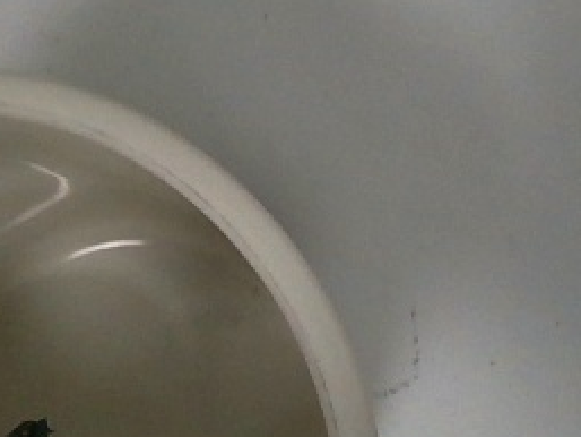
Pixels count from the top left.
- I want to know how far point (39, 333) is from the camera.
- 18 cm
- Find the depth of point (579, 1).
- 18 cm
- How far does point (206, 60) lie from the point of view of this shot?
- 18 cm
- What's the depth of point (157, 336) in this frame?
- 18 cm
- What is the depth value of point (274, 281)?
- 9 cm
